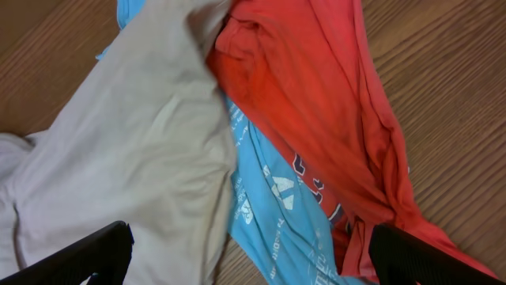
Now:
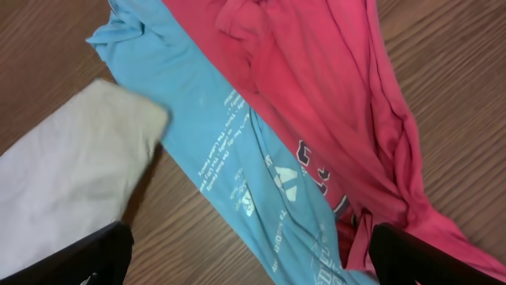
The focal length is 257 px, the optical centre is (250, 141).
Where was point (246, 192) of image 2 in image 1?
[245, 201]
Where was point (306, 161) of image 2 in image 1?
[302, 171]
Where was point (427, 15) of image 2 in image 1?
[412, 34]
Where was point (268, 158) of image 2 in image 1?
[266, 168]
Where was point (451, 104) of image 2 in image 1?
[437, 117]
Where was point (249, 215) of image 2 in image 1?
[248, 223]
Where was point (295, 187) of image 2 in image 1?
[292, 196]
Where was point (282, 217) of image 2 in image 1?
[280, 225]
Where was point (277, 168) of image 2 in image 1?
[274, 177]
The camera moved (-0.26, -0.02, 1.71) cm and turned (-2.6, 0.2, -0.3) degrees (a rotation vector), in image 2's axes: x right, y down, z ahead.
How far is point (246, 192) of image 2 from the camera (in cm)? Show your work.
In image 1: (245, 201)
Lens distortion: small
Corrected for the turn = (245, 201) rotated by (2.6, -0.2, 0.3) degrees = (244, 189)
Disparity in y = 189 - 192 = -3 px, too small to triangulate
Estimated depth ≈ 29.9 cm
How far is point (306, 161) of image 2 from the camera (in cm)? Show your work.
In image 1: (302, 171)
Lens distortion: small
Corrected for the turn = (302, 171) rotated by (2.6, -0.2, 0.3) degrees = (301, 159)
Disparity in x = 301 - 306 = -5 px, too small to triangulate
Estimated depth ≈ 29.0 cm
